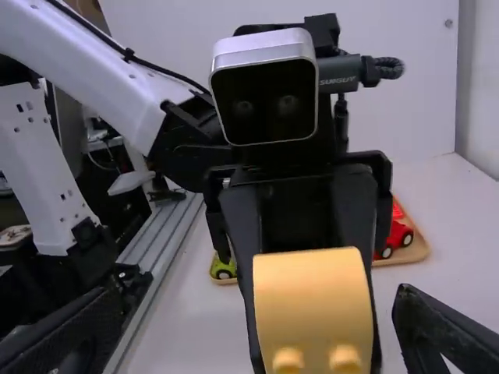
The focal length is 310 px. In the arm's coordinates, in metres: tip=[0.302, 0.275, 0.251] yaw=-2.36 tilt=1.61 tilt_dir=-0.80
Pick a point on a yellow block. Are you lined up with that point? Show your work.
Yellow block: pixel (313, 300)
Where the gripper would land if it went straight down: (252, 302)
Offset right in the image ≈ 0.018 m
Offset up in the image ≈ -0.012 m
Image right, in the arm's axes = (cos(yaw), sin(yaw)) = (cos(-2.36), sin(-2.36)) = (-0.710, -0.704)
Image up, in the arm's axes = (-sin(yaw), cos(yaw)) = (0.704, -0.710)
Move = offset right * image right + offset up * image up = 0.018 * (-0.710, -0.704) + (-0.012) * (0.704, -0.710) = (-0.021, -0.004) m
New position = tip + move = (0.302, 0.275) + (-0.021, -0.004) = (0.281, 0.271) m
Distance to move = sqrt((-0.021)^2 + (-0.004)^2) = 0.021 m
Lined up (within 0.02 m)? 0.021 >= 0.02, so no
